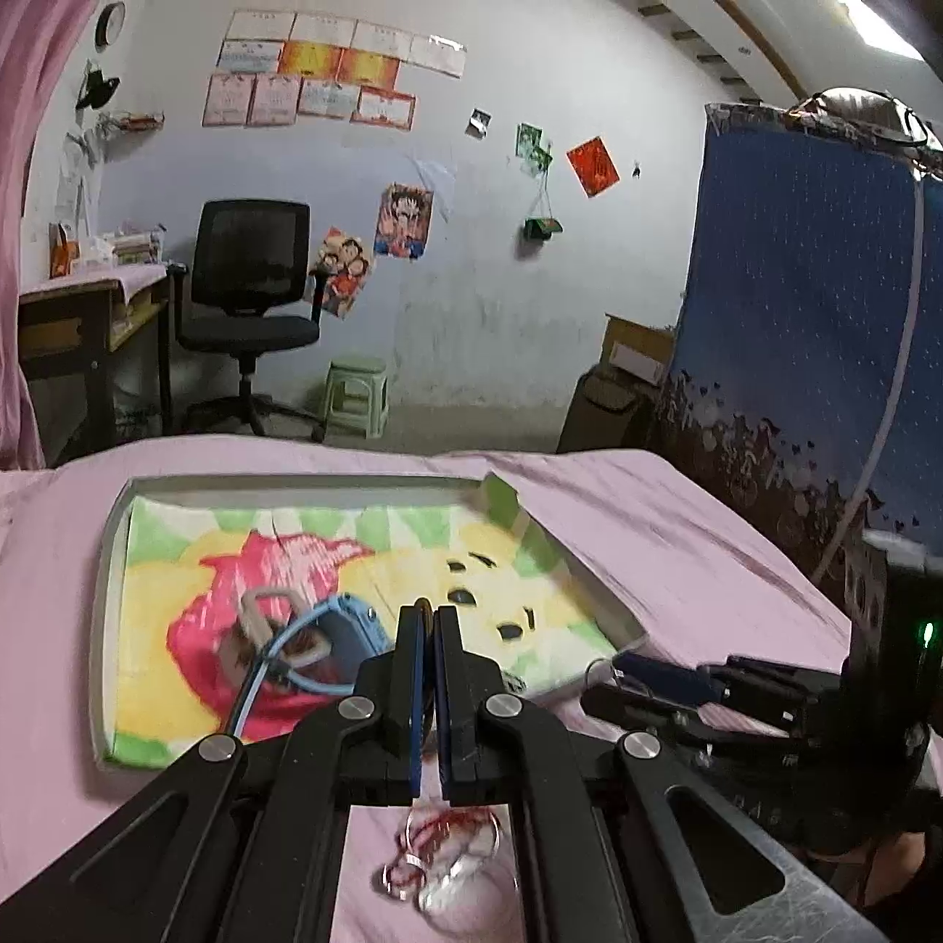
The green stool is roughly 0.3 meters across.
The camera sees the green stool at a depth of 1.8 meters.
